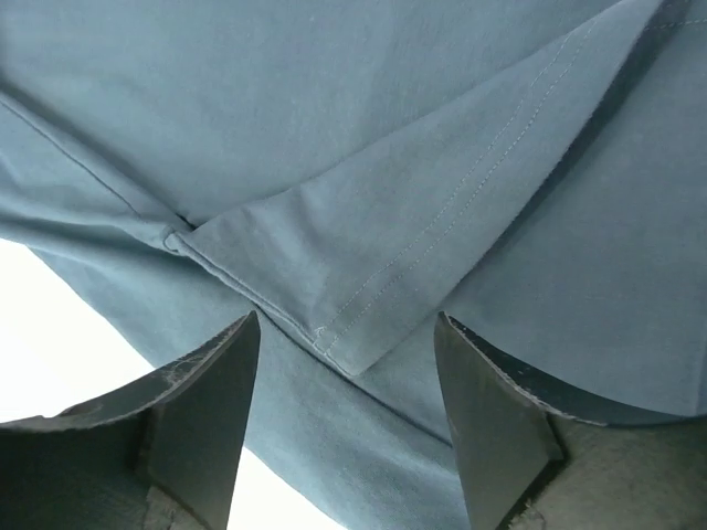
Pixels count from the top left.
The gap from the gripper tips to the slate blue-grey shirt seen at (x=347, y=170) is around 7 centimetres.
